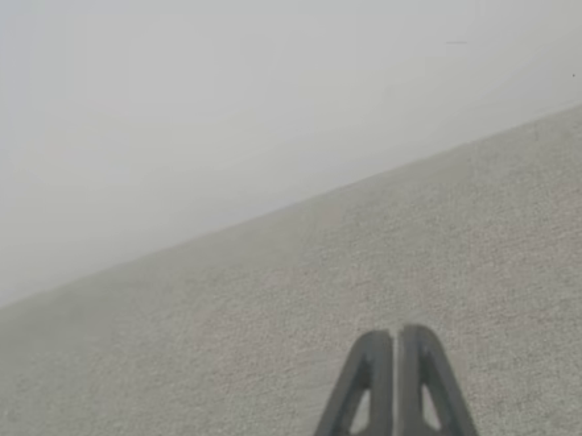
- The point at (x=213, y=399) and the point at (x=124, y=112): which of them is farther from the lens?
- It would be the point at (x=124, y=112).
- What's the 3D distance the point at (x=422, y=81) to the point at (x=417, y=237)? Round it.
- My estimate is 0.29 meters.
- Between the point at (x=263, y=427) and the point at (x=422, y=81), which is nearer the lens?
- The point at (x=263, y=427) is closer to the camera.
